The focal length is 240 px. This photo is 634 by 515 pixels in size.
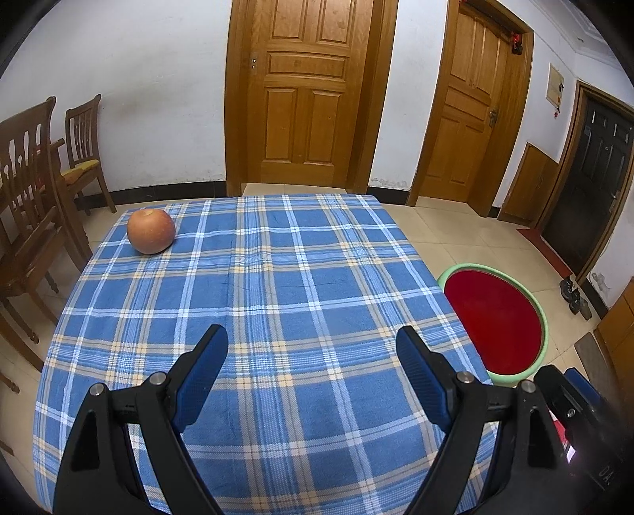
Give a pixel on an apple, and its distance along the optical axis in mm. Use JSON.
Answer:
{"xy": [150, 231], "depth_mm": 280}

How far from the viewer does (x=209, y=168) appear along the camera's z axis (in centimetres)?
144.3

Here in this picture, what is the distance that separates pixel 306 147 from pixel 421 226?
3.293 feet

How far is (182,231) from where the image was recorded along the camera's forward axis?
14.07 inches

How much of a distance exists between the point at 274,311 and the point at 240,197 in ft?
0.911

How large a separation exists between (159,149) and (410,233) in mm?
1781

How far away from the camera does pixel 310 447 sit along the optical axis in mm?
159

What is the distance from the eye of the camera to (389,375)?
0.705 ft

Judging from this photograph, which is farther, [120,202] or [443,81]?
[120,202]

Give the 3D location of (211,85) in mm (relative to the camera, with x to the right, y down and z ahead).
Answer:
(-612, -1051, 1068)

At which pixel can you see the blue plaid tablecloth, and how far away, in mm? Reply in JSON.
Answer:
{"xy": [270, 301], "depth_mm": 273}

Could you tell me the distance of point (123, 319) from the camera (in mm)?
221

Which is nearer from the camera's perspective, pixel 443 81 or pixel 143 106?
pixel 143 106

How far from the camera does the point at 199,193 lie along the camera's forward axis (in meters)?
1.547

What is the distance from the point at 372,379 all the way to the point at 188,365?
185 mm

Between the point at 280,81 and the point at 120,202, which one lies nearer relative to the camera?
the point at 280,81

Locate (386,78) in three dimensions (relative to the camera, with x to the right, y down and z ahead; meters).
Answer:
(0.448, -1.133, 1.135)

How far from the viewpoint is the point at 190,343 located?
21.8cm

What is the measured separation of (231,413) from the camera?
0.566ft
